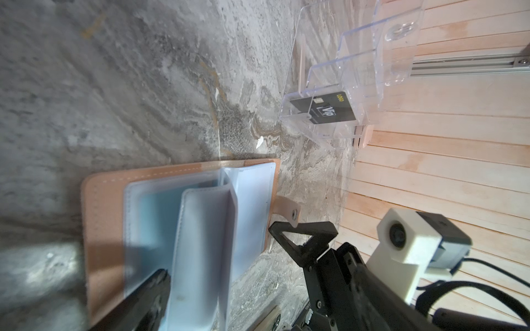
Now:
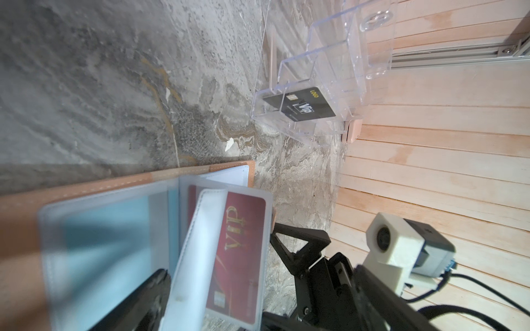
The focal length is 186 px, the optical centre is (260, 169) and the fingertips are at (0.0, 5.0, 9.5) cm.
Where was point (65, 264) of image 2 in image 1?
[137, 236]
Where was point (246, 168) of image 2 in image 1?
[273, 165]
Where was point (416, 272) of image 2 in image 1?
[431, 266]
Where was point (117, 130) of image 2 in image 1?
[178, 123]
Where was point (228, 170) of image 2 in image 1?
[259, 165]
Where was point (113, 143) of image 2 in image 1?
[174, 134]
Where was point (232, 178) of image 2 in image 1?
[262, 173]
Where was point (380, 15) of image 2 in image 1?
[406, 26]
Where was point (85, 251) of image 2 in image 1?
[153, 227]
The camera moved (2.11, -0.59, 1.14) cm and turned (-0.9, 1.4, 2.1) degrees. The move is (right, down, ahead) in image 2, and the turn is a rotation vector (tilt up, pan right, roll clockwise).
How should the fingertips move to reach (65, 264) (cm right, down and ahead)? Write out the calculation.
Match in image 1: (137, 236)
Lens distortion: small
Corrected for the turn = (137, 236) rotated by (0.9, -1.4, -2.1) degrees = (134, 238)
Shift in x = 134 - 65 = 69 px
Pixels from centre = 134 - 260 = -126 px
Depth = (focal length × move right - pixels from centre × move ahead) / shift = (186 × 2.11 - (-126) × 1.14) / 69 = (392.46 - (-143.64)) / 69 = 536.1 / 69 = 7.8 cm
Right of the camera ≈ -8.2 cm
Down from the camera ≈ 3.7 cm
From the fingertips = (right, down, depth) - fingertips = (-8.2, 3.7, 7.8) - (0.0, 5.0, 9.5) = (-8.2, -1.3, -1.7) cm
Would closing now pinch that exact spot? no
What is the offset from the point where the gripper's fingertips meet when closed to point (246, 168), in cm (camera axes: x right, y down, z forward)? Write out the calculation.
Match in image 1: (273, 165)
Lens distortion: small
Corrected for the turn = (273, 165) rotated by (0.9, -1.4, -2.1) degrees = (268, 162)
Shift in x = 268 - 246 = 22 px
Pixels from centre = 268 - 260 = 8 px
Depth = (focal length × move right - pixels from centre × move ahead) / shift = (186 × 2.11 - 8 × 1.14) / 22 = (392.46 - 9.12) / 22 = 383.34 / 22 = 17.4 cm
Right of the camera = (x - centre x) × depth / focal length = (246 - 260) × 17.4 / 186 = -1.3 cm
Down from the camera = (y - centre y) × depth / focal length = (168 - 169) × 17.4 / 186 = -0.1 cm
From the fingertips = (right, down, depth) - fingertips = (-1.3, -0.1, 17.4) - (0.0, 5.0, 9.5) = (-1.3, -5.1, 7.9) cm
Would closing now pinch that exact spot? no
